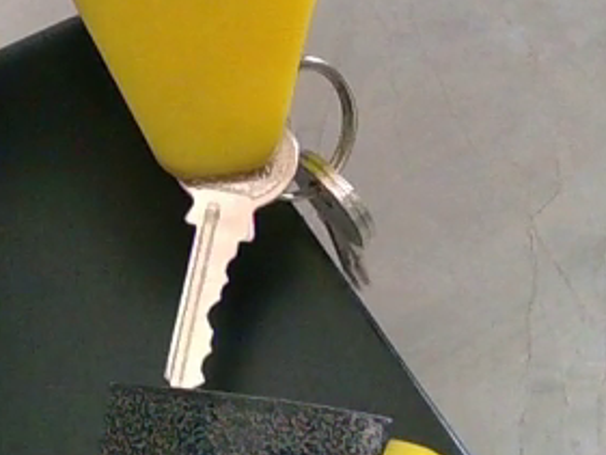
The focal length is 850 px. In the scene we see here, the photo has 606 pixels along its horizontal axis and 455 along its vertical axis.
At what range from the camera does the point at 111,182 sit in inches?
4.99

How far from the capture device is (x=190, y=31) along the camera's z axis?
94 mm

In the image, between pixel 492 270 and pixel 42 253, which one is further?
pixel 492 270

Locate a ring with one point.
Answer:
[331, 130]

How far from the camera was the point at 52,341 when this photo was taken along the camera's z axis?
11.3 cm

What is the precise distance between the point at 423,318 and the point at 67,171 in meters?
0.20

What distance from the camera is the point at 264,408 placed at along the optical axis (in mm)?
88

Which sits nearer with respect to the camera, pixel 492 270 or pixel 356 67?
pixel 492 270

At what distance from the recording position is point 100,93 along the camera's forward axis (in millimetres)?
136

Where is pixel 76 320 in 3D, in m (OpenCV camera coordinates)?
(-0.031, 0.013, 0.115)

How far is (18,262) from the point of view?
0.12 meters

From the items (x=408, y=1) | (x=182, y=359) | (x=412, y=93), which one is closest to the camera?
(x=182, y=359)

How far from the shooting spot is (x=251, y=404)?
88mm

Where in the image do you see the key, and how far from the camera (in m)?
[210,266], 0.104 m

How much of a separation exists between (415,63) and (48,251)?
0.27 meters

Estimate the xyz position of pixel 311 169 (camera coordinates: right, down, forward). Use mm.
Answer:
(1, -8, 115)

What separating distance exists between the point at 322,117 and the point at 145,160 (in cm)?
22.6

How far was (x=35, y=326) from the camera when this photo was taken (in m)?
0.11
